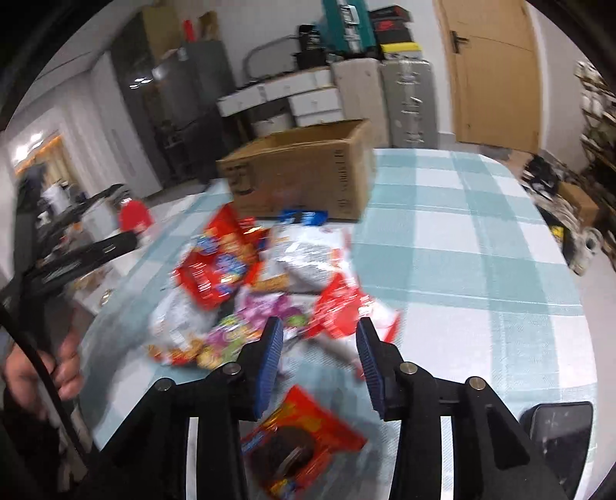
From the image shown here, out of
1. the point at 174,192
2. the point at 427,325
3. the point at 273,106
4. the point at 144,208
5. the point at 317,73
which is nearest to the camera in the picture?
the point at 427,325

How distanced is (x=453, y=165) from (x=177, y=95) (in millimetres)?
2601

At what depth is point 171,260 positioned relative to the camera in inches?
13.91

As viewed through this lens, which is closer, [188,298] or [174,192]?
[188,298]

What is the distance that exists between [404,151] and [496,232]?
323mm

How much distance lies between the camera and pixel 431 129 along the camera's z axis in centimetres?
138.4

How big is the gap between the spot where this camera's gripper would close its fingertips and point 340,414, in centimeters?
7.1

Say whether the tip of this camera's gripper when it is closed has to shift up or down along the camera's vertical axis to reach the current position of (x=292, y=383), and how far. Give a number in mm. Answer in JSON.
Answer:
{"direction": "down", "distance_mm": 56}

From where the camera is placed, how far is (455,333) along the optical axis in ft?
0.532

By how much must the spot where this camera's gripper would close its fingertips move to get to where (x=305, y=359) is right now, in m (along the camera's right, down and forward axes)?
(-0.012, 0.040, 0.052)

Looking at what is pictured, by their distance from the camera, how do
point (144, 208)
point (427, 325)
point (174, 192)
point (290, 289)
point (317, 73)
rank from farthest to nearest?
point (174, 192), point (317, 73), point (144, 208), point (290, 289), point (427, 325)

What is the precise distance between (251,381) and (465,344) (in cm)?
16.3

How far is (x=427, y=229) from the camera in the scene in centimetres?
26.1

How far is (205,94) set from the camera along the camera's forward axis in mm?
1591

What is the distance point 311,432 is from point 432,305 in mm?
143

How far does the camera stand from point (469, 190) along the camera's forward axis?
30.4cm

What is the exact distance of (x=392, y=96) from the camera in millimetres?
1315

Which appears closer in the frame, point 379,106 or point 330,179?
point 330,179

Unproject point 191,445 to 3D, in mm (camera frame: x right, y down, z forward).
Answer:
(-107, 153, 132)

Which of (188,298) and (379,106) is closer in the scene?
(188,298)

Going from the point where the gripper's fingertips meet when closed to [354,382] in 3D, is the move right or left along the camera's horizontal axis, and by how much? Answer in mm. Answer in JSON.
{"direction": "right", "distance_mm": 25}

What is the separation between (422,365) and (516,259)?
16.9cm

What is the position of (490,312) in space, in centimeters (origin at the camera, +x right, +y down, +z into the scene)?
(15.1, 4.1, 16.4)

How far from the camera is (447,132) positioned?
1.733 m

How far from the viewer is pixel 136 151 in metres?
2.240

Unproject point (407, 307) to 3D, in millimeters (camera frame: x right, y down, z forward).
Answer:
(78, 37, 194)

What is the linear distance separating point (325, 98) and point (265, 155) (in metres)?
1.680
